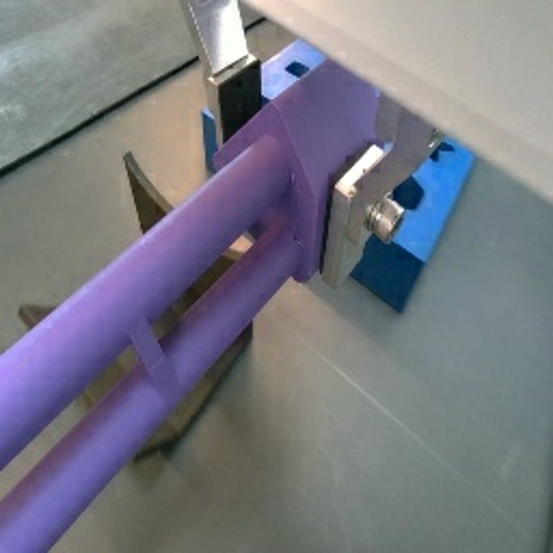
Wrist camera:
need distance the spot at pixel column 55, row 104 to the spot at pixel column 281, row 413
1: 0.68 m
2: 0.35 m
2
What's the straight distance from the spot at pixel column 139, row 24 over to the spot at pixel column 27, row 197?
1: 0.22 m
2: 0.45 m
1
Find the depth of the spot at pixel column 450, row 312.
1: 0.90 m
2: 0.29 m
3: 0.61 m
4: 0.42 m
2
